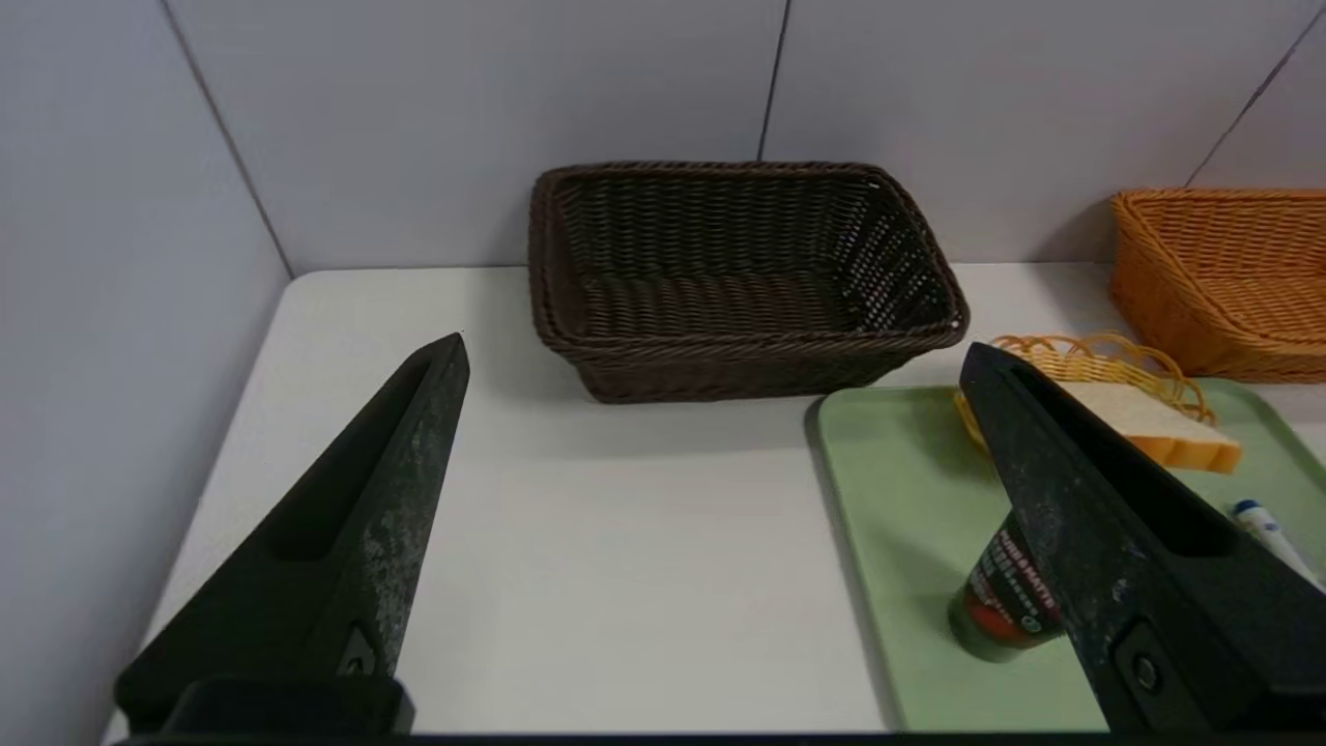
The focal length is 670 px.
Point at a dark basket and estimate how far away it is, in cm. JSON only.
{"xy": [739, 281], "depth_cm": 59.4}
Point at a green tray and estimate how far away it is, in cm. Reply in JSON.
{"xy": [923, 500], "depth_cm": 46.8}
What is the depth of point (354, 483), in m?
0.085
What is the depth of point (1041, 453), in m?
0.098
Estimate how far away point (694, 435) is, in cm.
49.6
